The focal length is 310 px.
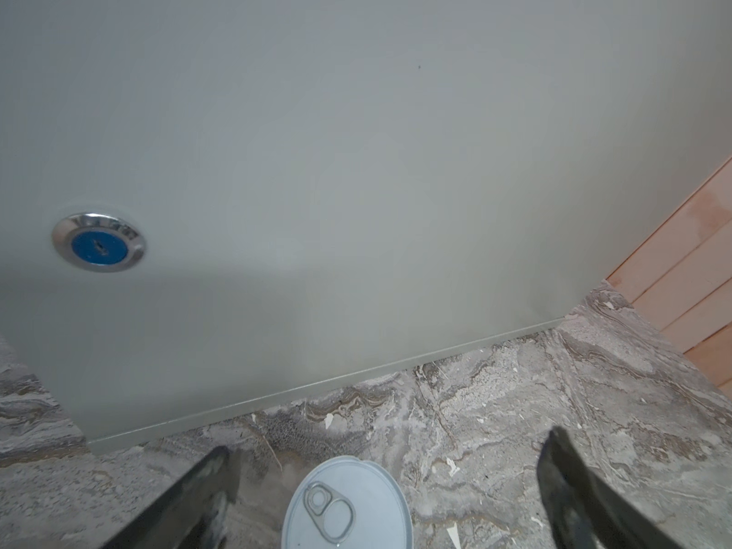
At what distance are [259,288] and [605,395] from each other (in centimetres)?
44.6

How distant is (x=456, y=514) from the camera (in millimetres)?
244

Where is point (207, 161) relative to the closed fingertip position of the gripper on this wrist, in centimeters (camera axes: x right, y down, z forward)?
(-6.3, -9.2, 2.6)

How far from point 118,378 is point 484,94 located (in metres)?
0.235

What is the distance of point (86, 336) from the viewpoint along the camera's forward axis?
152 mm

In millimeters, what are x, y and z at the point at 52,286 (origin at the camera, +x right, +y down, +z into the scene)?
(-123, 4, 130)

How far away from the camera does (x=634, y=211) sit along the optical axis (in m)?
0.283

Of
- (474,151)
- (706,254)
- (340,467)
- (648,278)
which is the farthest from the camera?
(648,278)

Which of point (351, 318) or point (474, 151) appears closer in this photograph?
point (474, 151)

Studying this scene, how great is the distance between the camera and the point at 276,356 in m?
0.221

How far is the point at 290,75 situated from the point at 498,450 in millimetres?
329

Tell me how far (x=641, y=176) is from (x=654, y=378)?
0.351 meters

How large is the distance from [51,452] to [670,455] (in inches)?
23.27

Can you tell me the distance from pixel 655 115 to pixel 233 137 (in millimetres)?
261

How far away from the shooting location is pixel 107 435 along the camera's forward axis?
21.0 cm

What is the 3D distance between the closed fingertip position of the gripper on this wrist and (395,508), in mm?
124

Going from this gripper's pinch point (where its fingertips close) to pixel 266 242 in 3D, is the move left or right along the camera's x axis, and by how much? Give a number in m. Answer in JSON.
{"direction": "left", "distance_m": 0.053}

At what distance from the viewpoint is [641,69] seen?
0.543 ft

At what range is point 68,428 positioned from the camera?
225 millimetres

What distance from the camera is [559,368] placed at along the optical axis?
0.391 metres

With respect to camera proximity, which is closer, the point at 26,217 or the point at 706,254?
the point at 26,217

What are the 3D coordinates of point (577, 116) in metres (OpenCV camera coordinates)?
(0.122, -0.085, 0.172)

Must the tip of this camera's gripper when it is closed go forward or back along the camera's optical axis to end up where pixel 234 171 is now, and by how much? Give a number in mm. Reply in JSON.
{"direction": "forward", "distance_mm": 32}

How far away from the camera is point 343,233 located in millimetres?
166

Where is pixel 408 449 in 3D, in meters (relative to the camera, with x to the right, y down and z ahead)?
(0.039, 0.147, 0.271)

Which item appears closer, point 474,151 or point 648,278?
point 474,151

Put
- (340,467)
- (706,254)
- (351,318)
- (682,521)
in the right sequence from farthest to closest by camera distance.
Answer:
(706,254) > (682,521) > (351,318) > (340,467)
